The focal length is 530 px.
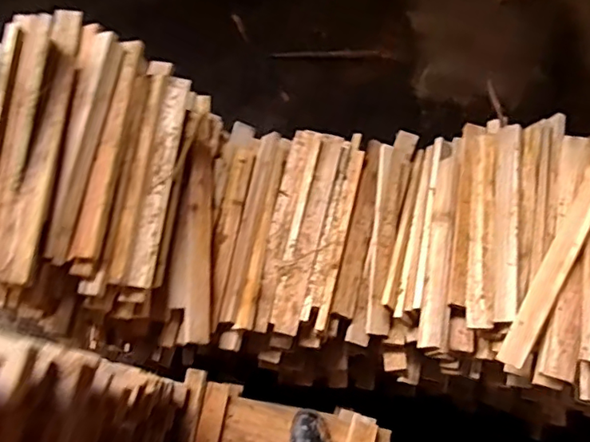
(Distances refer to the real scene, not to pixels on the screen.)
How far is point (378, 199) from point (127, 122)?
0.620 meters

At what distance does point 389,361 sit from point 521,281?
36.8 cm

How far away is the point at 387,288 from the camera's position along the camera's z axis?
126.8 cm

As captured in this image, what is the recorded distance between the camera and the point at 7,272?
0.970m

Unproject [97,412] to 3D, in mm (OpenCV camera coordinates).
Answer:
(-238, 232, 609)

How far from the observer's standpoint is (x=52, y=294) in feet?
3.688

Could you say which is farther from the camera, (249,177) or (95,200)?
(249,177)

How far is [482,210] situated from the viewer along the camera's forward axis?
1.277 meters

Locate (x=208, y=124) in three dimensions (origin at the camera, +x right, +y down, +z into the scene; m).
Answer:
(-0.222, -0.240, 1.398)

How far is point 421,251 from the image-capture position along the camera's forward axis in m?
1.296

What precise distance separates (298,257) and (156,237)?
0.347 metres

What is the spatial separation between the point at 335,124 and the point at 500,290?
1466mm

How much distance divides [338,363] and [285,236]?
0.370 metres

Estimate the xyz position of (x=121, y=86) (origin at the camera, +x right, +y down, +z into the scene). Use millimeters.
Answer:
(-374, -284, 1180)

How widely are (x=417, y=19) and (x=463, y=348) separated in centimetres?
175.7

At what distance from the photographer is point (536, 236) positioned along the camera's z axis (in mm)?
1192

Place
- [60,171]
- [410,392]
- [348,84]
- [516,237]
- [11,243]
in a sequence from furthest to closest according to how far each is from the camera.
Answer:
1. [348,84]
2. [410,392]
3. [516,237]
4. [60,171]
5. [11,243]

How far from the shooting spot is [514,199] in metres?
1.242

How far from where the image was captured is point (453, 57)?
2451 millimetres

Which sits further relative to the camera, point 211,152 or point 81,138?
point 211,152

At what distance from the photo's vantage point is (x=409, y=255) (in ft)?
4.281

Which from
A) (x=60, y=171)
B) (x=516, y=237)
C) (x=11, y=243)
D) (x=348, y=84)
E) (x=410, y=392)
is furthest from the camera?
(x=348, y=84)

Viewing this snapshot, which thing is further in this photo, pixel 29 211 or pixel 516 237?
pixel 516 237
